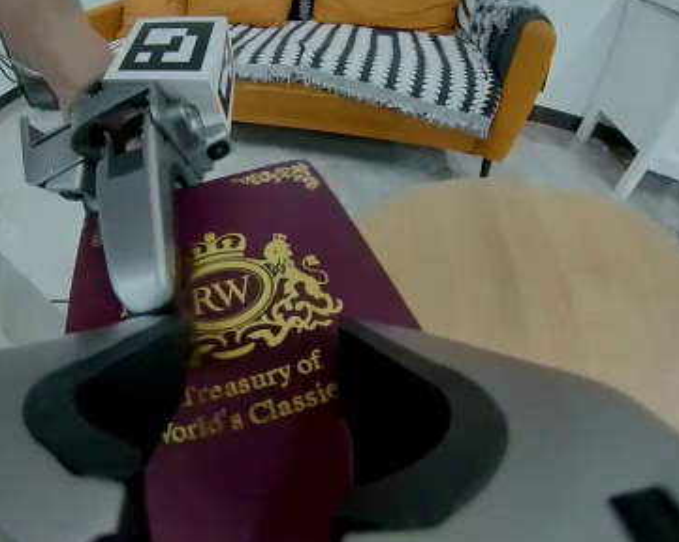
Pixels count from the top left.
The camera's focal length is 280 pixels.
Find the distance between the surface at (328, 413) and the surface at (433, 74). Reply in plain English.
It's about 77.1 cm.
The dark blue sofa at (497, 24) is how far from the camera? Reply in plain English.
There isn't a dark blue sofa in this view.
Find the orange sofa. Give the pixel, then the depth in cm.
(380, 46), 65.5 cm
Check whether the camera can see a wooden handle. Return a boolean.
False
